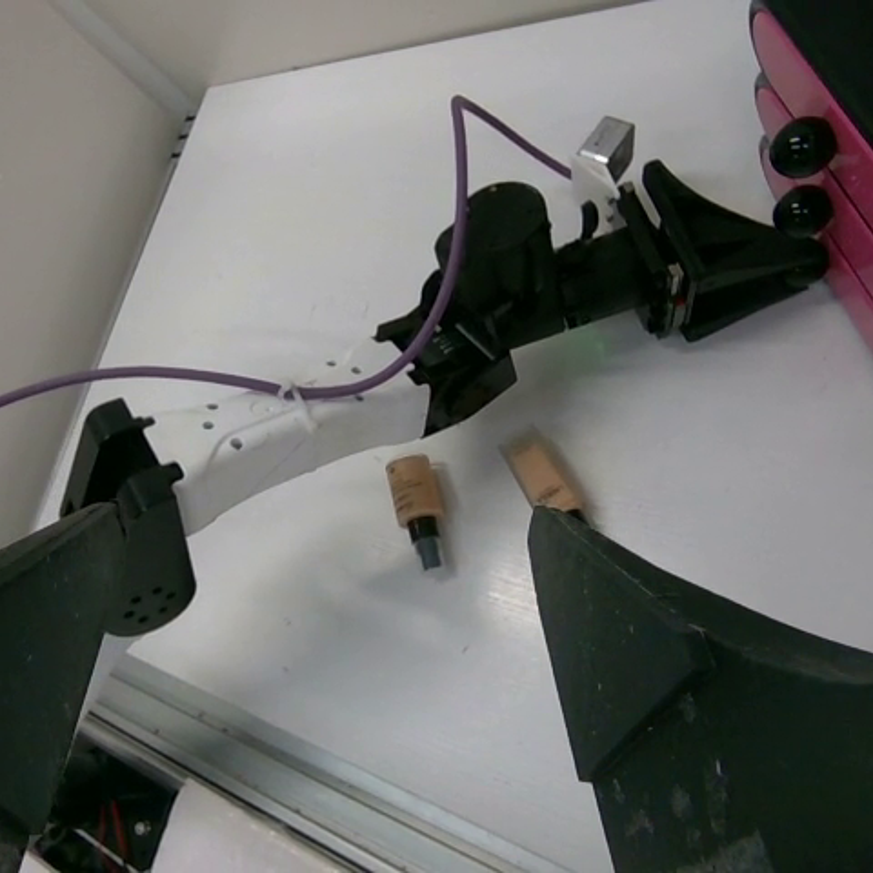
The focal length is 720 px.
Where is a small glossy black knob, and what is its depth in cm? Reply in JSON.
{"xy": [804, 146], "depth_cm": 35.9}
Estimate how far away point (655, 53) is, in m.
0.610
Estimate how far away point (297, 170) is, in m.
0.803
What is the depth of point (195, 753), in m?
0.625
